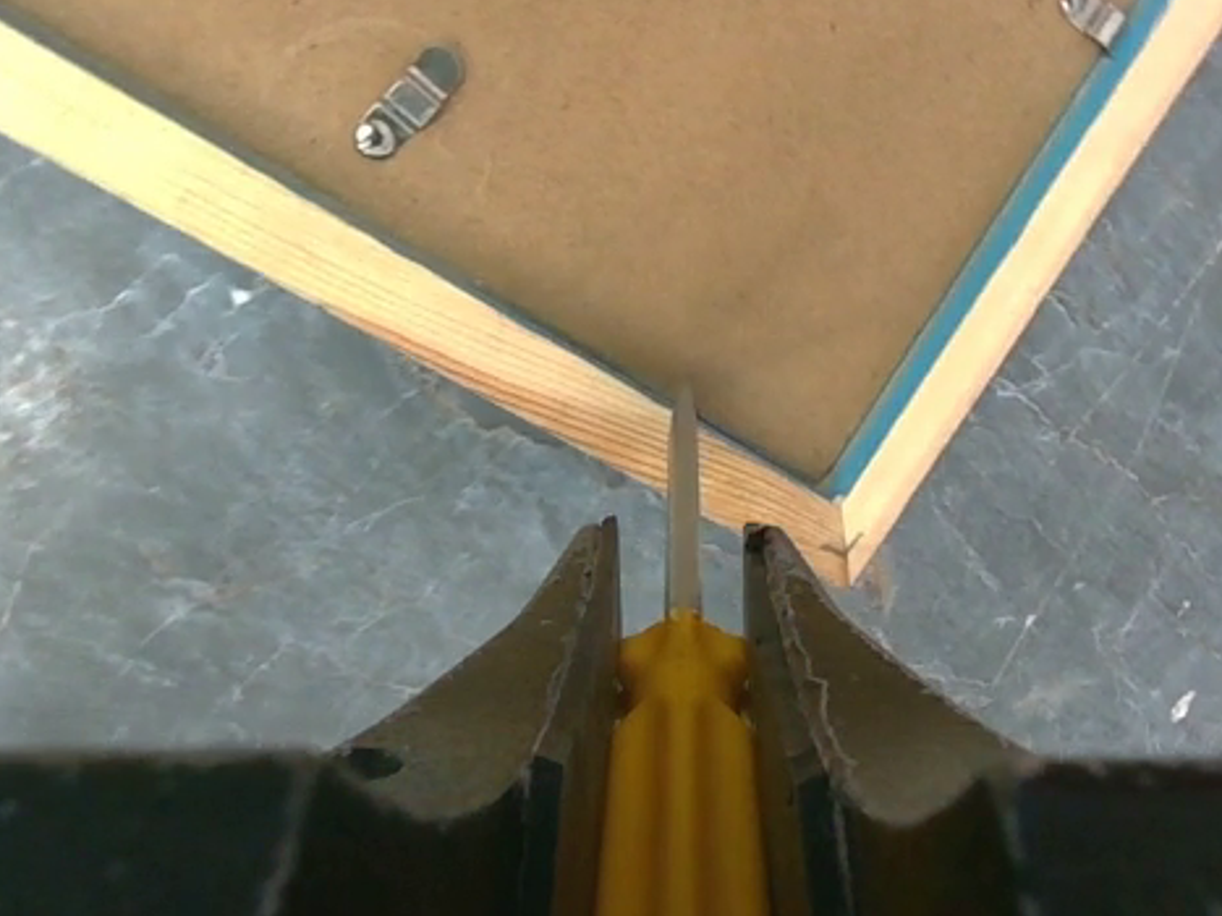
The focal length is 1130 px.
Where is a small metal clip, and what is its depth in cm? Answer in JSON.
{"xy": [414, 98], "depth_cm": 20.2}
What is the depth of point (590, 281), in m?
0.225
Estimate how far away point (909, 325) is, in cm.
25.2
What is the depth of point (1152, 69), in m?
0.246
